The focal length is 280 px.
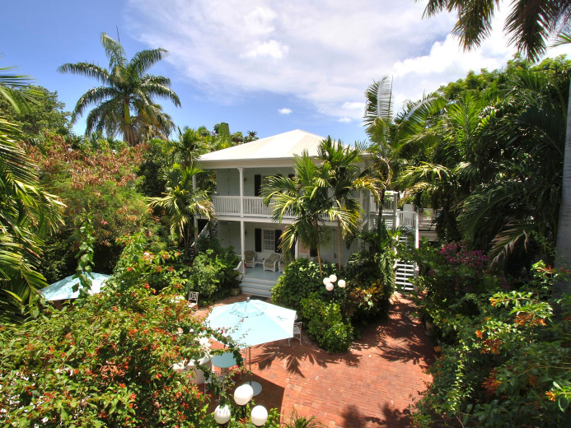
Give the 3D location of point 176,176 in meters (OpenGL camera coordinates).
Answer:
(-5.19, 1.79, -13.21)

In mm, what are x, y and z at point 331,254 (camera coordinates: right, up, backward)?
(2307, -2047, -14198)

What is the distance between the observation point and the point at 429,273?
7.59 meters

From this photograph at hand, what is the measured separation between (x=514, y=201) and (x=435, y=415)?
482 cm

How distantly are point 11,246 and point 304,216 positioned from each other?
7.16 metres

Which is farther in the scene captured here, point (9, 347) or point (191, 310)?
point (191, 310)

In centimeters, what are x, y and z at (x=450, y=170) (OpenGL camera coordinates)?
(501, 132, -874)

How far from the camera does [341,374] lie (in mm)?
7542

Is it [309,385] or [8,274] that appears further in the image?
[309,385]

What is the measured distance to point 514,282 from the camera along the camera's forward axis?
649 centimetres

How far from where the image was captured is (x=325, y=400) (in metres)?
6.56

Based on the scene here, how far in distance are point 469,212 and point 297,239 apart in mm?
5080

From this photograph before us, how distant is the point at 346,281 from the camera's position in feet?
32.9

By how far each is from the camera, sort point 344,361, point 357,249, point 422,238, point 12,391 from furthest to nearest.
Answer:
1. point 422,238
2. point 357,249
3. point 344,361
4. point 12,391

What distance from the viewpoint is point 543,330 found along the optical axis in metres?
3.53

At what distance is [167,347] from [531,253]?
332 inches

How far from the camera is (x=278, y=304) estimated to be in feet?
33.2

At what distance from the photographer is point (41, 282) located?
4225 millimetres

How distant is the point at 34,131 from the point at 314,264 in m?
26.7

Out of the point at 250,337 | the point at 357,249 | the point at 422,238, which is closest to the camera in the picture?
the point at 250,337

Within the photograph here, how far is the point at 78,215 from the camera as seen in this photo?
9.66m

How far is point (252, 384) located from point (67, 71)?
70.7 ft

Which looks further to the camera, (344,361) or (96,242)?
(96,242)
